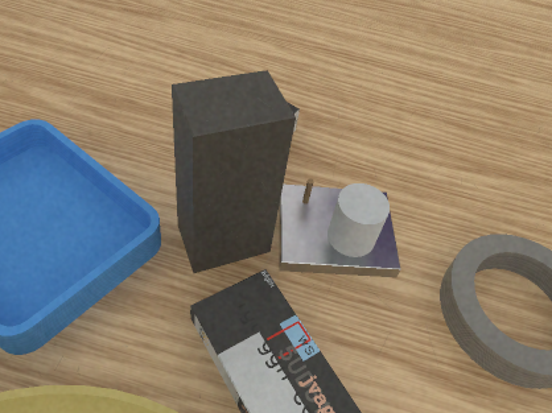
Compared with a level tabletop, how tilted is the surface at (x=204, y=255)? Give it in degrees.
about 90 deg
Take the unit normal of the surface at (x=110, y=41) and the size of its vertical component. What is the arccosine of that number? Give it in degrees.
about 0 deg
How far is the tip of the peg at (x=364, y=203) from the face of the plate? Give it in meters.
about 0.041 m
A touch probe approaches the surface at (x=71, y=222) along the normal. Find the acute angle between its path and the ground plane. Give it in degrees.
about 90 deg
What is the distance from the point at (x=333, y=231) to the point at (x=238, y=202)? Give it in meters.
about 0.087 m
